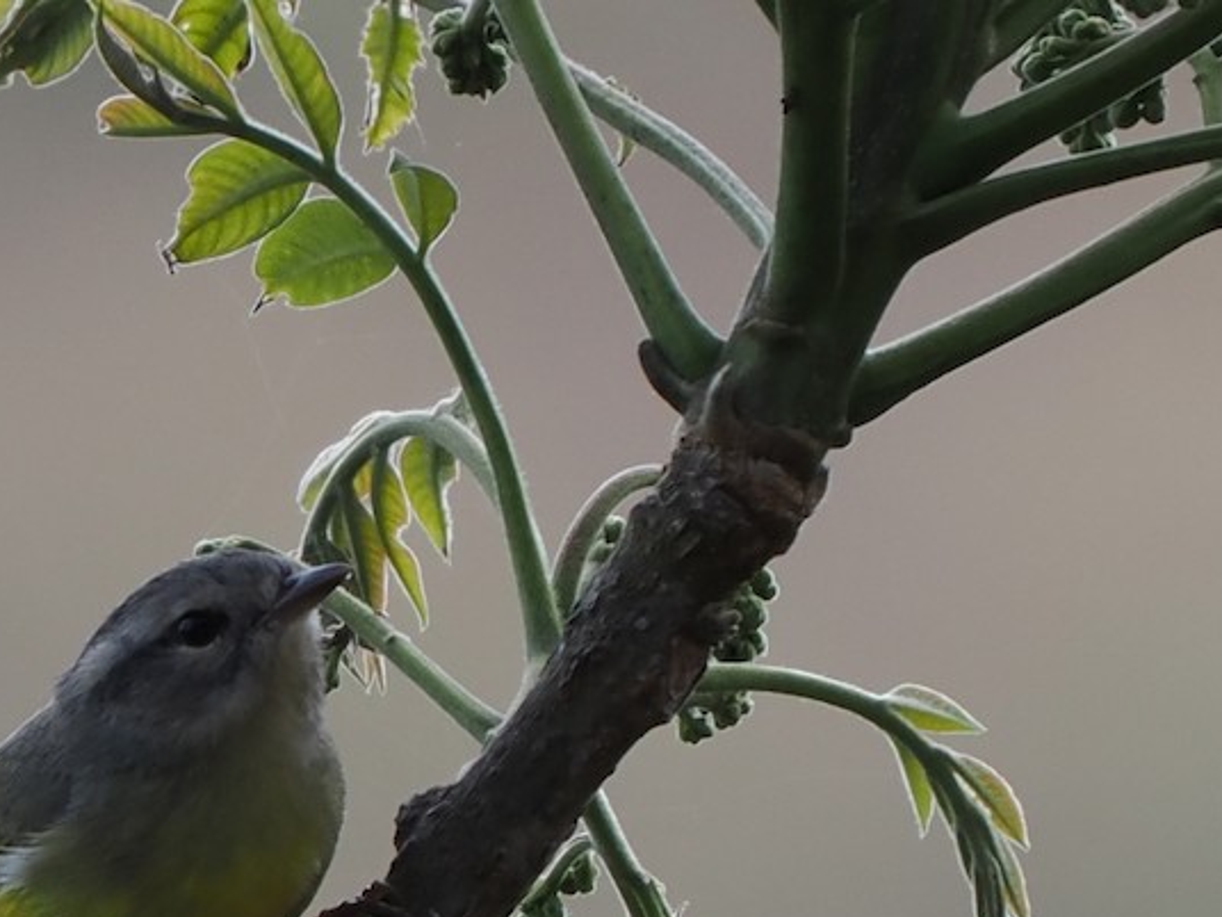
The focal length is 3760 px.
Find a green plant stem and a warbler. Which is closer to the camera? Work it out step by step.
Green plant stem: pixel (459, 366), depth ≈ 34.2 cm
Warbler: pixel (131, 813), depth ≈ 47.5 cm
Compare the depths: 34.2 < 47.5
Answer: green plant stem
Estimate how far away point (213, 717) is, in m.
0.48
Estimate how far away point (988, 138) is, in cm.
30.8
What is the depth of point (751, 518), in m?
0.31
